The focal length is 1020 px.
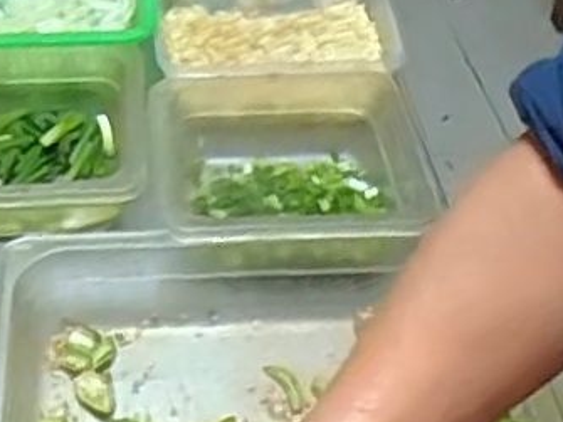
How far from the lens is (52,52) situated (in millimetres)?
703

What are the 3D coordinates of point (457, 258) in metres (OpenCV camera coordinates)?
(0.065, 0.017, 0.395)

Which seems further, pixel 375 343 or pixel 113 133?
pixel 113 133

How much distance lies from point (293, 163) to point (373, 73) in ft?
0.272

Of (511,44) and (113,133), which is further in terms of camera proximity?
(511,44)

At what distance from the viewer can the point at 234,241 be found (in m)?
0.594

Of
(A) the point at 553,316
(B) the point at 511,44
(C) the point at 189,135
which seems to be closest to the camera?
(A) the point at 553,316

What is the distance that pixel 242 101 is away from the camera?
0.707m

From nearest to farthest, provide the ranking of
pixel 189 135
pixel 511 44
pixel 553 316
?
pixel 553 316, pixel 189 135, pixel 511 44

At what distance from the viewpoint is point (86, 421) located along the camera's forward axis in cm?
57.0

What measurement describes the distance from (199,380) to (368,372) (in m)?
0.223

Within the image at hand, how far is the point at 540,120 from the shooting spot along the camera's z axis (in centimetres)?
39.1

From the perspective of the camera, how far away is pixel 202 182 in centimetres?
70.5

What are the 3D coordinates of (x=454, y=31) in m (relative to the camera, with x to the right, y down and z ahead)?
(0.347, -0.365, 2.095)

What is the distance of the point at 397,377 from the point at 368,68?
0.364m

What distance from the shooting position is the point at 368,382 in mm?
390

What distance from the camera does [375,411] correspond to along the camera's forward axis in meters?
0.385

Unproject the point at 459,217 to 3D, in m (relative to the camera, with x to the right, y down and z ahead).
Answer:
(0.067, 0.002, 0.403)

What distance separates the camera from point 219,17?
786 mm

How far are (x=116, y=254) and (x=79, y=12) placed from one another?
27.0 cm

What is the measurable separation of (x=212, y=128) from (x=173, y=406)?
0.208m

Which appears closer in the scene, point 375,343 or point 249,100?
point 375,343

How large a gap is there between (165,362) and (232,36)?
28.8cm
